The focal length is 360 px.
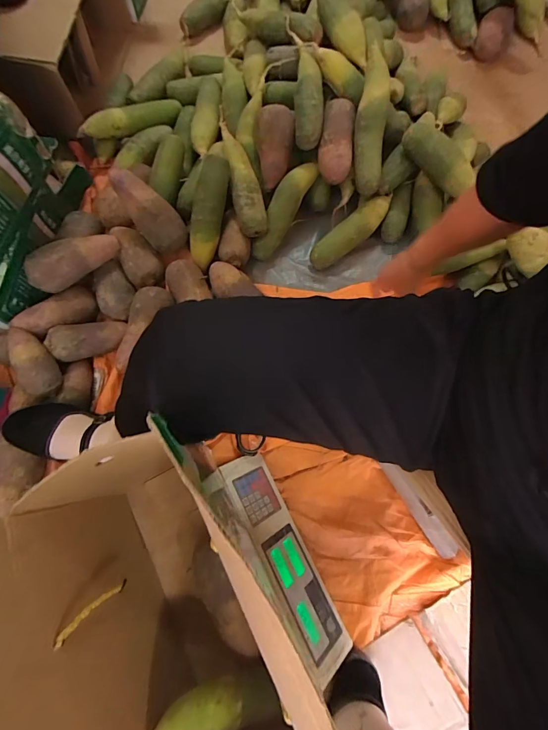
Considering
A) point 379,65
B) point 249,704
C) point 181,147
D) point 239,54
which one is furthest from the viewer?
point 239,54

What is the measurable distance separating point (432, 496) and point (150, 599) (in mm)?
369

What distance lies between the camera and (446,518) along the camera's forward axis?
427 mm

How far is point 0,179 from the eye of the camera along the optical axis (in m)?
0.546

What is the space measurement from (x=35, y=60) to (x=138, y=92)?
20.3 centimetres

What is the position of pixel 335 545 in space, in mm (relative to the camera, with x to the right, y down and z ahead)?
(103, 304, 612)

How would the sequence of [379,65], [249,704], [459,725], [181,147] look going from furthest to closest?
[181,147] → [379,65] → [459,725] → [249,704]

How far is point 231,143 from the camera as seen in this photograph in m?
0.689

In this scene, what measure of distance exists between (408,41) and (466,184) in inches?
21.72

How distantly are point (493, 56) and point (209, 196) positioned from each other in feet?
2.842

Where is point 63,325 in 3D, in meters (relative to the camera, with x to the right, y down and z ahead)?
(-0.374, -0.071, 0.643)

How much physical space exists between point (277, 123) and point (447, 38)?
0.624m

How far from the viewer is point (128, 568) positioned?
43.8 centimetres

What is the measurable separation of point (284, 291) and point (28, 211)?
0.480 meters

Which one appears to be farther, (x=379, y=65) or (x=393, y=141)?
(x=393, y=141)

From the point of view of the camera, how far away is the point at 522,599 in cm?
31.4

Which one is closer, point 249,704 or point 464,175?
point 249,704

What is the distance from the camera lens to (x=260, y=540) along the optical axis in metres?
0.556

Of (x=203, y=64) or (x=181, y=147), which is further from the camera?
(x=203, y=64)

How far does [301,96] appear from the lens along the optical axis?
660 millimetres

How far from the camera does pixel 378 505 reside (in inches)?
24.78

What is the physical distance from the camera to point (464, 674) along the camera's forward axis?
56.7cm

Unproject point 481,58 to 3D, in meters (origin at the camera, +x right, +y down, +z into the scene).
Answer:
(0.524, -0.774, 0.916)
